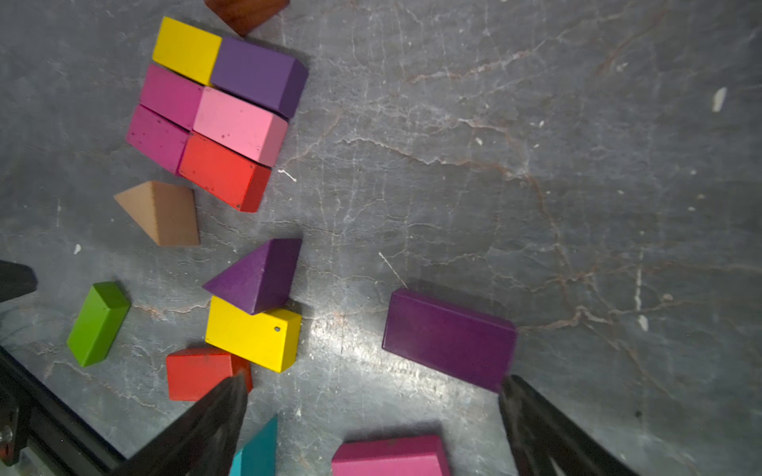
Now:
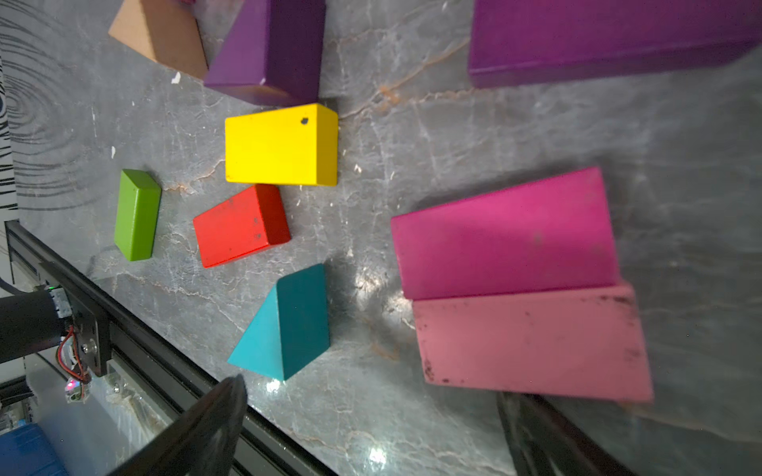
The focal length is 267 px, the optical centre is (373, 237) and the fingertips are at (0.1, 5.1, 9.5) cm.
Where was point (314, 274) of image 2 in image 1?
[270, 427]
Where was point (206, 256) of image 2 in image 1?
[175, 391]
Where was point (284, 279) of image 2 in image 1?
[249, 445]
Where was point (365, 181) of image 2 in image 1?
[315, 367]
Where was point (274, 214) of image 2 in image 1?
[242, 369]
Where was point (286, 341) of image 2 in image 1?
out of view
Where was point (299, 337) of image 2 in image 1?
out of view
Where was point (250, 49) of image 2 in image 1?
[247, 294]
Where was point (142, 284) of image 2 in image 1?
[86, 381]
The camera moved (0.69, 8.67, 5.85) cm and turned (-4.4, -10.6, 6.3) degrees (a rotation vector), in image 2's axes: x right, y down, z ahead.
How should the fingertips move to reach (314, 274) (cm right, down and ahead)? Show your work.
In image 1: (270, 427)
Lens distortion: small, but non-square pixels can throw off triangulation
Depth by eye ≈ 12.5 cm
Right of the camera = (x - centre x) * depth / focal length = (314 - 373) * 12.5 / 267 = -2.8 cm
Down from the camera = (y - centre y) * depth / focal length = (274 - 237) * 12.5 / 267 = 1.7 cm
From the fingertips = (right, down, depth) - fingertips = (-2.8, 1.7, 12.5) - (0.1, 5.1, 9.5) = (-2.9, -3.4, 3.0) cm
Between the fingers? no
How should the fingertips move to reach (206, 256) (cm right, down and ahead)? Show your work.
In image 1: (175, 391)
Lens distortion: small, but non-square pixels can throw off triangulation
Depth by eye ≈ 15.4 cm
Right of the camera = (x - centre x) * depth / focal length = (206 - 373) * 15.4 / 267 = -9.6 cm
Down from the camera = (y - centre y) * depth / focal length = (256 - 237) * 15.4 / 267 = 1.1 cm
From the fingertips = (right, down, depth) - fingertips = (-9.6, 1.1, 15.4) - (0.1, 5.1, 9.5) = (-9.7, -4.0, 5.9) cm
Between the fingers? no
